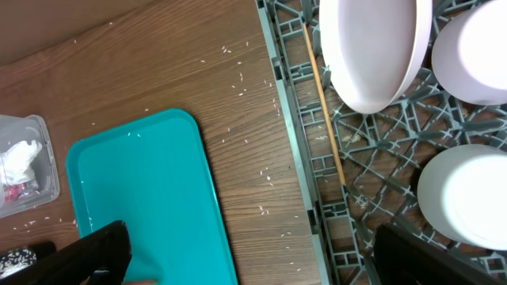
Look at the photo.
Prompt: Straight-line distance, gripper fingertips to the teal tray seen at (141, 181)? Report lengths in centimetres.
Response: 43.9 centimetres

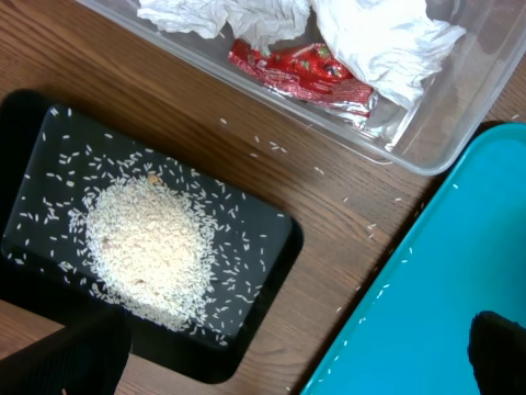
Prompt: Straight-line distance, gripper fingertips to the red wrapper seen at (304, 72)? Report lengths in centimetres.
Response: 23.9 centimetres

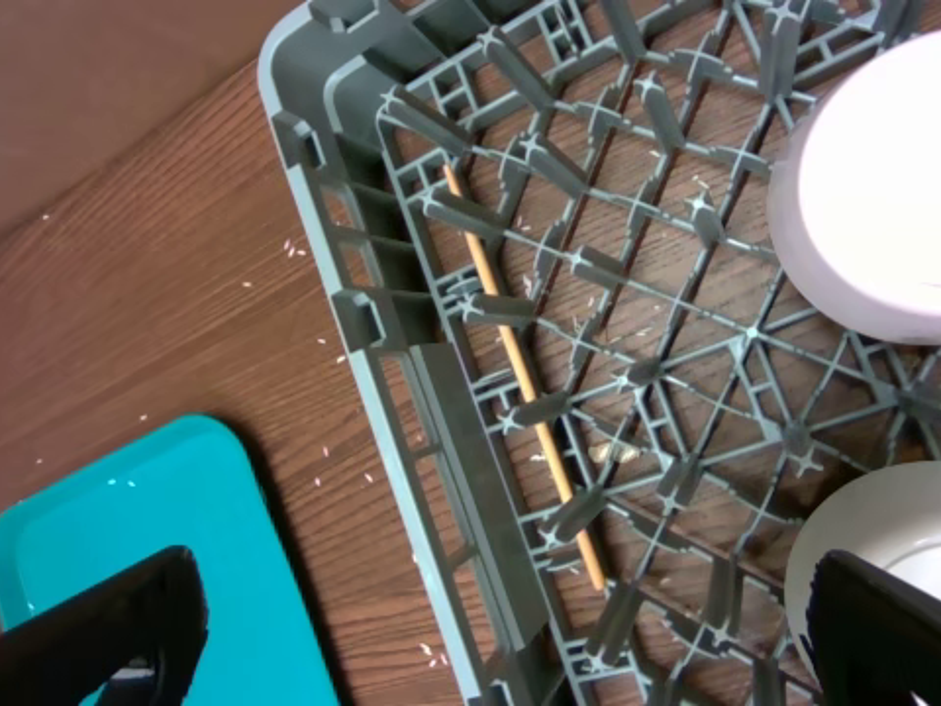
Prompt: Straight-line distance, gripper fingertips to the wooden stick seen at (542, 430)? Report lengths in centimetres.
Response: 24.0 centimetres

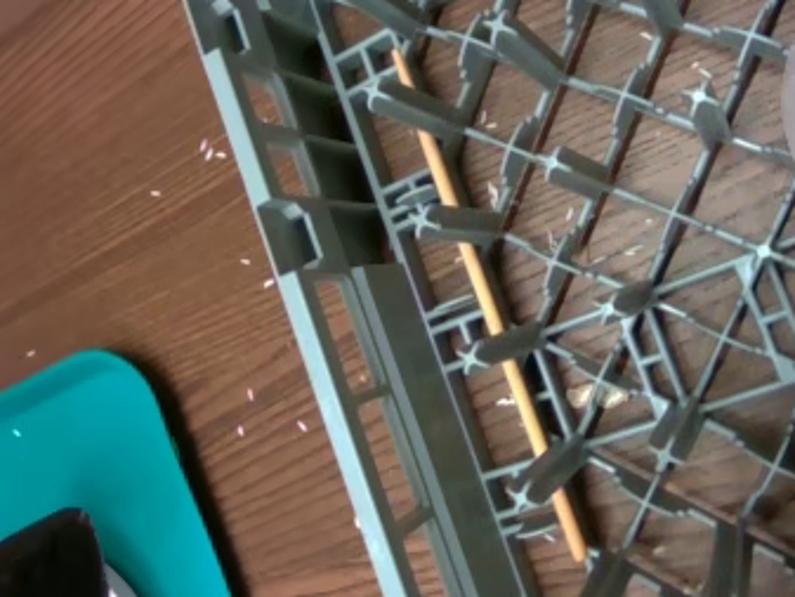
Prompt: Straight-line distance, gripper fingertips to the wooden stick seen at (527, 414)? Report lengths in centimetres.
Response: 23.7 centimetres

